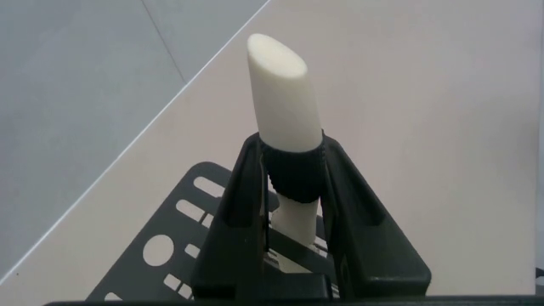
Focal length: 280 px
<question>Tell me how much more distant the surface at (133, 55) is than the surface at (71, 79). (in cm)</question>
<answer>7.2 cm</answer>
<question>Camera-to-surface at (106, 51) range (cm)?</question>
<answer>43.4 cm</answer>
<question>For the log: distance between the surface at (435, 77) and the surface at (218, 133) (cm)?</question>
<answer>40.5 cm</answer>
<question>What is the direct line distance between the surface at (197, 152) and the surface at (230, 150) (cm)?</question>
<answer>6.1 cm</answer>
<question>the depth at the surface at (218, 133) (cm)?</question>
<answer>50.3 cm</answer>
